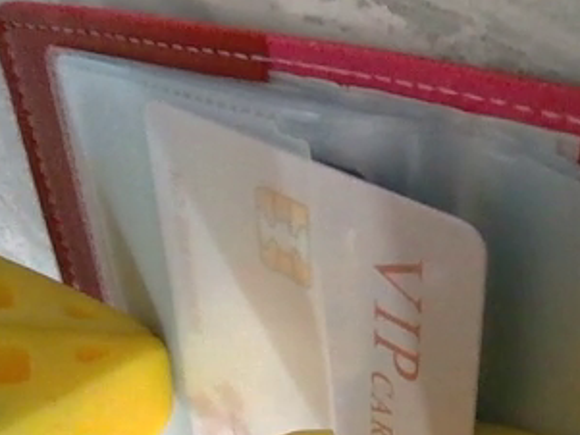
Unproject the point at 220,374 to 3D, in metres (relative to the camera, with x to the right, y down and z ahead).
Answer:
(-0.010, 0.024, 0.118)

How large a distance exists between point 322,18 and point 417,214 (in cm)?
2.9

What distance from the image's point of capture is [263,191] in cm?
9.4

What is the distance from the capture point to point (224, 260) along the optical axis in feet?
0.348

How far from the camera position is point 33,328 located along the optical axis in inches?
4.68

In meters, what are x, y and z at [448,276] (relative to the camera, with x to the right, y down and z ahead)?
(0.016, 0.006, 0.075)

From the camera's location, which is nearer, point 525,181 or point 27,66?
point 525,181

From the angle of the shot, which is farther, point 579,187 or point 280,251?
point 280,251

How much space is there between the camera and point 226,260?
0.346 ft

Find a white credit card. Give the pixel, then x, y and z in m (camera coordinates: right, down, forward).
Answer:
[392,330], at (0.011, 0.012, 0.084)

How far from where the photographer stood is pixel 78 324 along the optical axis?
0.407 feet

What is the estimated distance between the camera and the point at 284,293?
97 mm

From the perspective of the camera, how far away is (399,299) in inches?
3.19

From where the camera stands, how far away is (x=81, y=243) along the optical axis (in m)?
0.143

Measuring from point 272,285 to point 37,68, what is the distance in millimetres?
65

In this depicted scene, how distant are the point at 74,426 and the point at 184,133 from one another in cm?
4.3

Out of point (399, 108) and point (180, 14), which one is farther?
point (180, 14)
